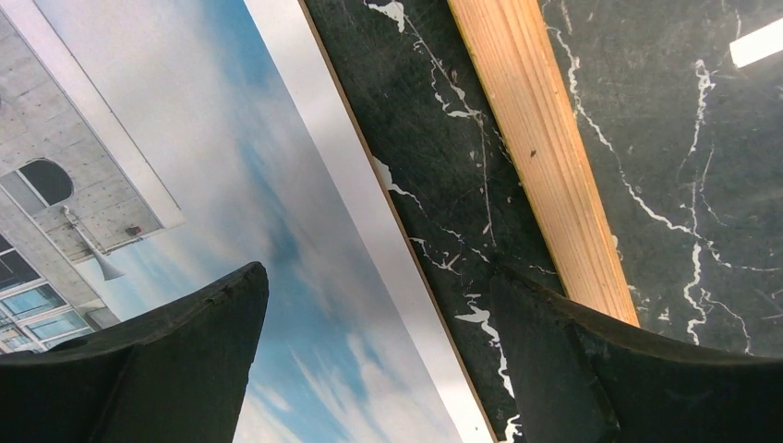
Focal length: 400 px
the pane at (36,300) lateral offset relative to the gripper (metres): left 0.16
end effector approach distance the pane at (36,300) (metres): 0.01
